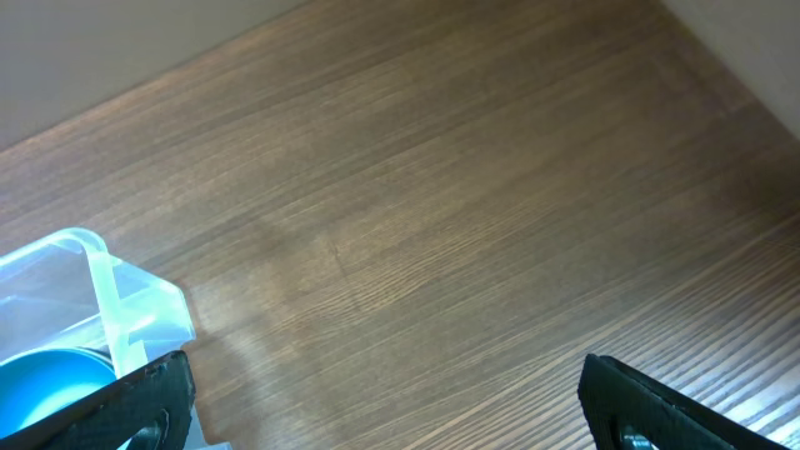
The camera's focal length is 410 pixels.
1. How much space is there between your fingertips and the blue bowl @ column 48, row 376? Round it. Reply in plain English.
Measured at the fingertips, my distance to the blue bowl is 41 cm.
